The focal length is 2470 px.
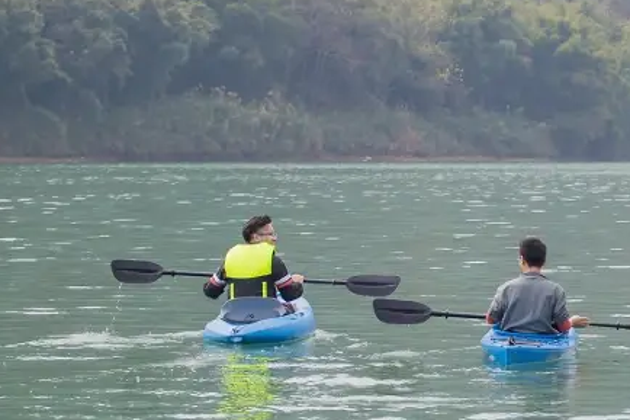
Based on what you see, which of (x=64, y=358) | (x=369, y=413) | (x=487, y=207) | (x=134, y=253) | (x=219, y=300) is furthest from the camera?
(x=487, y=207)

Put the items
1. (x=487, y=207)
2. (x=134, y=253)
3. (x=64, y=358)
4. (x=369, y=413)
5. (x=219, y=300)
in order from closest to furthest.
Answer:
(x=369, y=413), (x=64, y=358), (x=219, y=300), (x=134, y=253), (x=487, y=207)

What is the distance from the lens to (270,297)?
29660 mm

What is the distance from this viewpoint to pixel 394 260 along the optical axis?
4696 centimetres

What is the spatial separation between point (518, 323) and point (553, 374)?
0.67 meters

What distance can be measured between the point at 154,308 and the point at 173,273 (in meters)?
3.30

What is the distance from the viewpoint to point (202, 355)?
29249mm

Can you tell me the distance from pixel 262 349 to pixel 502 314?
11.9 feet

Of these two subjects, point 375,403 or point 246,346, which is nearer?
point 375,403

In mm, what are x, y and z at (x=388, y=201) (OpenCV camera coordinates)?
(2317, -275, 78164)

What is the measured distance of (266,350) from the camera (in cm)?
2943

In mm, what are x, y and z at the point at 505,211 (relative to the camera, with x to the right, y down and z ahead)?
(5536, 44, 71577)

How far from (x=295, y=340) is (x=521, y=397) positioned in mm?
5806

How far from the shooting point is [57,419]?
23.4 m

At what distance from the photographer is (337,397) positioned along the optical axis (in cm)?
2511

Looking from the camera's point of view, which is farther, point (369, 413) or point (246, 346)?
point (246, 346)

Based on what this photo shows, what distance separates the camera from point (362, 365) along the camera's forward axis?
28.3 meters

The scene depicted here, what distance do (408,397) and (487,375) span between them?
6.98 ft

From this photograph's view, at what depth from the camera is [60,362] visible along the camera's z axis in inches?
1119

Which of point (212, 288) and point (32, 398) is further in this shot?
point (212, 288)

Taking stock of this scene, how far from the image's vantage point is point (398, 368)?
91.3 ft

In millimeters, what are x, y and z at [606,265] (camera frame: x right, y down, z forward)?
(5441, 1033, 46064)

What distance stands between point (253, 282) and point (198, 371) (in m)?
2.22
